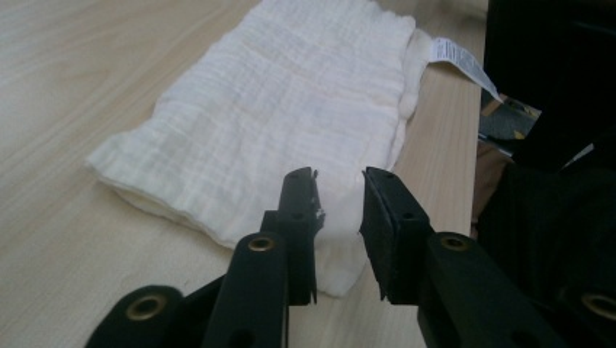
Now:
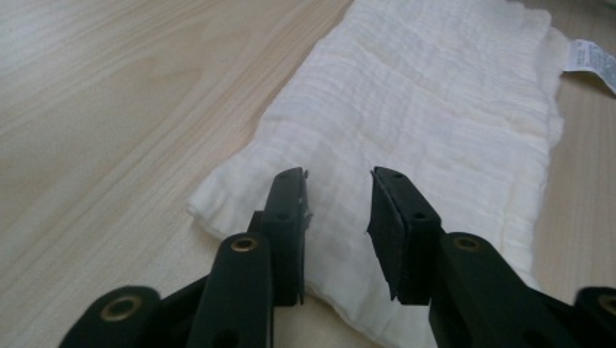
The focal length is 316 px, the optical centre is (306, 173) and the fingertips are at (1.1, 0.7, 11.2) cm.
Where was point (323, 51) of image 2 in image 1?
[213, 51]
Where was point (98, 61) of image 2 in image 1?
[12, 65]
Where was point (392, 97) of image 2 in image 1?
[271, 83]
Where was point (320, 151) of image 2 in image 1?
[199, 120]
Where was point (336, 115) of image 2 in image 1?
[214, 94]
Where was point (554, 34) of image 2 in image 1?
[420, 34]
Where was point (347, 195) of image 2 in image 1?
[223, 152]
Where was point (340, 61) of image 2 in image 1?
[225, 57]
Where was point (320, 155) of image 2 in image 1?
[199, 123]
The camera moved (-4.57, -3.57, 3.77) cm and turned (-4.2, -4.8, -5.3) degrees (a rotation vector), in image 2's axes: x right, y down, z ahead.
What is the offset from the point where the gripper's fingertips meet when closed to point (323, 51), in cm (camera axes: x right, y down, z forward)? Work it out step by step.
Match in image 1: (213, 51)
Lens distortion: small
With the camera's turn undone = (213, 51) rotated by (4.2, 4.8, 5.3) degrees = (251, 19)
Parallax in x = 251 - 323 = -72 px
Pixels from centre = 251 - 306 = -55 px
Depth = (focal length × move right - pixels from centre × move ahead) / parallax = (316 × (-4.57) - (-55) × 3.77) / (-72) = (-1444.12 - (-207.35)) / (-72) = -1236.77 / (-72) = 17.2 cm
Right of the camera = (x - centre x) × depth / focal length = (323 - 306) × 17.2 / 316 = 0.9 cm
Down from the camera = (y - centre y) × depth / focal length = (51 - 173) × 17.2 / 316 = -6.6 cm
From the fingertips = (right, down, depth) - fingertips = (0.9, -6.6, 17.2) - (1.1, 0.7, 11.2) = (-0.2, -7.3, 6.0) cm
Would the fingertips close on that exact spot? no
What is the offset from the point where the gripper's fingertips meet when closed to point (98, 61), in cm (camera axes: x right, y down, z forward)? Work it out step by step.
Match in image 1: (12, 65)
Lens distortion: small
With the camera's turn undone = (12, 65) rotated by (4.2, 4.8, 5.3) degrees = (62, 22)
Parallax in y = 22 - 61 = -39 px
Pixels from centre = 22 - 173 = -151 px
Depth = (focal length × move down - pixels from centre × move ahead) / parallax = (316 × (-3.57) - (-151) × 3.77) / (-39) = (-1128.12 - (-569.27)) / (-39) = -558.85 / (-39) = 14.3 cm
Right of the camera ≈ -9.5 cm
Down from the camera ≈ -5.2 cm
From the fingertips = (right, down, depth) - fingertips = (-9.5, -5.2, 14.3) - (1.1, 0.7, 11.2) = (-10.6, -5.9, 3.1) cm
Would the fingertips close on that exact spot? no
